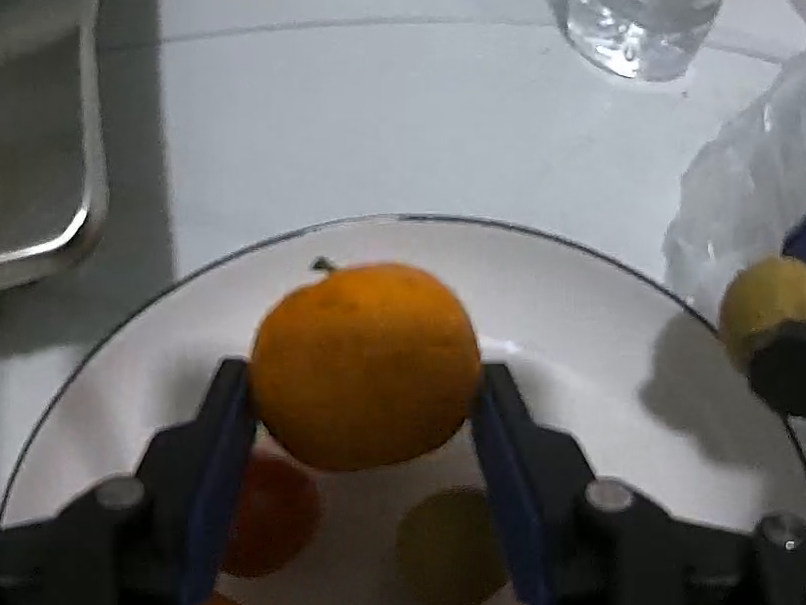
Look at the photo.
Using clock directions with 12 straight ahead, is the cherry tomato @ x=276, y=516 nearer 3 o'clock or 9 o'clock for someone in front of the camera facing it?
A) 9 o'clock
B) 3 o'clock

B

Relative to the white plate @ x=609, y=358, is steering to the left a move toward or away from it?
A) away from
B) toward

A

